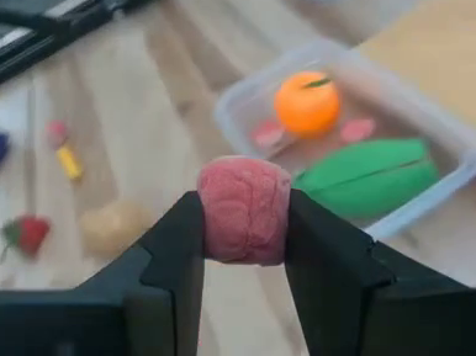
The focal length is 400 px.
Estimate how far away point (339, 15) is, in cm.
43.7
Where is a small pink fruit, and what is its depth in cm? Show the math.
Pixel: (242, 210)
Edge pixels: (239, 262), (245, 158)
Size in the image = √((245 − 239)² + (262 − 158)²) = 104 px
True size ≈ 2.5 cm
Depth = focal length × true size ÷ size in the image = 400 × 2.5 ÷ 104 = 9.6 cm
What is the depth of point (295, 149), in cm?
33.8
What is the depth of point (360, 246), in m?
0.07
